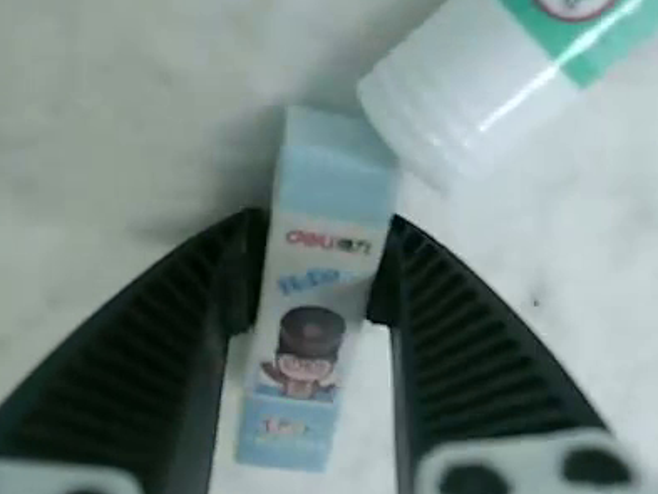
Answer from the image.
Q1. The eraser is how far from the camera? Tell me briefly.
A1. 5.1 inches or so.

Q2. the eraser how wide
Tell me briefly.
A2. 0.7 inches wide.

